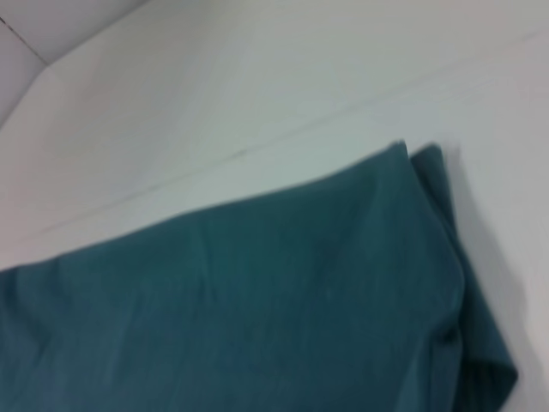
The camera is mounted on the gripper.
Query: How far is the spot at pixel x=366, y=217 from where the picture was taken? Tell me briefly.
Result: Roughly 0.338 meters from the viewpoint.
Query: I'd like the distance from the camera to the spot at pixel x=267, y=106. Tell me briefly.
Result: Around 0.513 meters.
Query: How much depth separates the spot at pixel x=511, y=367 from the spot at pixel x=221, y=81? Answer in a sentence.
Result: That's about 0.376 meters.
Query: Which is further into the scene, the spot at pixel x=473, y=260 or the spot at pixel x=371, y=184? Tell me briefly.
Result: Looks like the spot at pixel x=371, y=184.
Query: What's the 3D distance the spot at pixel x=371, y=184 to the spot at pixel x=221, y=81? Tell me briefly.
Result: Estimated: 0.319 meters.
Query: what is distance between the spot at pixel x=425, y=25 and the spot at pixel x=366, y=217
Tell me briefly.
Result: Roughly 0.204 meters in a straight line.
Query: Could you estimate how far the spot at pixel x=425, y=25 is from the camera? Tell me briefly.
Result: Roughly 0.444 meters from the viewpoint.
